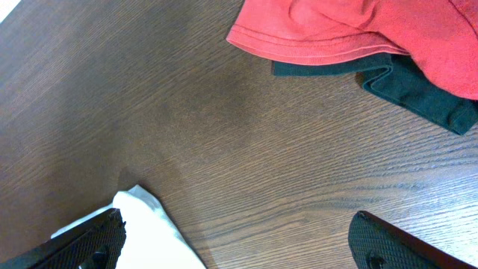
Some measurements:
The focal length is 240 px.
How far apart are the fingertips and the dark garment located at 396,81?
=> 17.0 cm
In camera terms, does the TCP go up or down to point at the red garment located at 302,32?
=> up
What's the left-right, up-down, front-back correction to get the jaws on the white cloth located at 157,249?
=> 9.5 cm left; 17.1 cm down; 12.9 cm forward
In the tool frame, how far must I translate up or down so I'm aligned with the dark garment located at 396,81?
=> 3.1 cm up
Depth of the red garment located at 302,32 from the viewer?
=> 20.8 cm
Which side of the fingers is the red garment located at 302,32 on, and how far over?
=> 5.6 cm right
